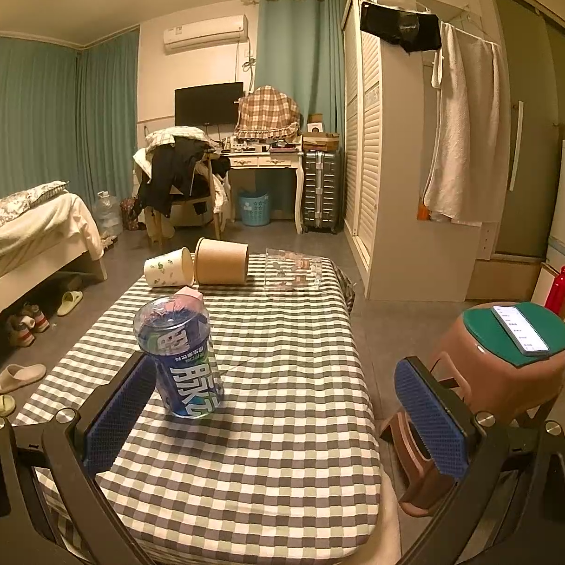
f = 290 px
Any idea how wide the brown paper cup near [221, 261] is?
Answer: 92 mm.
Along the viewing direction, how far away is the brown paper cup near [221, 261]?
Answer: 484 mm.
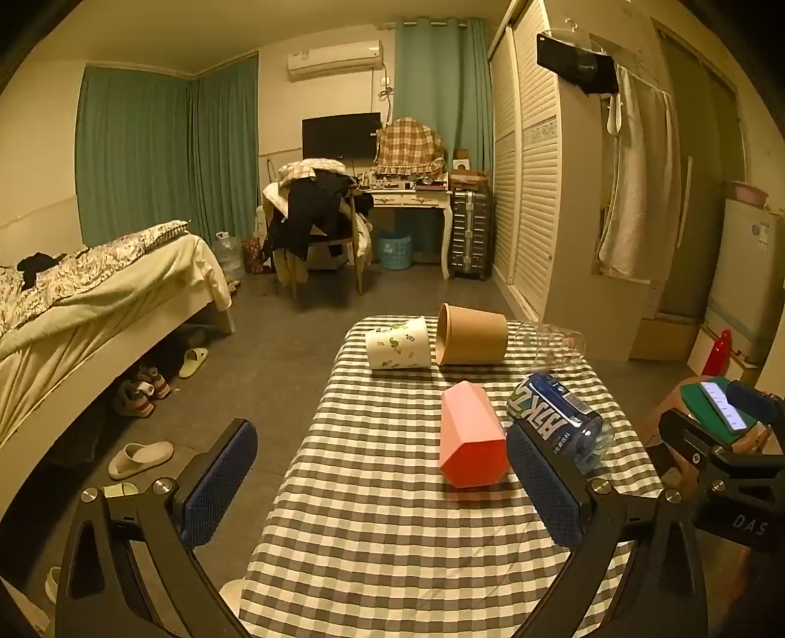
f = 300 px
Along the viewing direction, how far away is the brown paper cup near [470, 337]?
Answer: 379 mm.
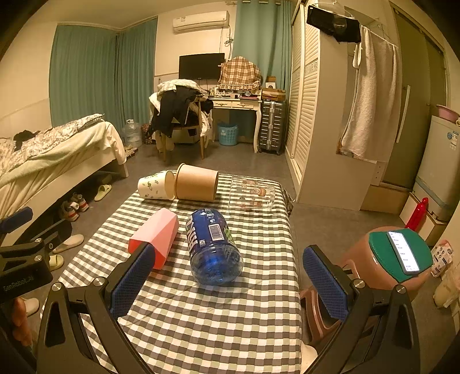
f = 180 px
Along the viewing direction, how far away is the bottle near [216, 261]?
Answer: 212 mm.
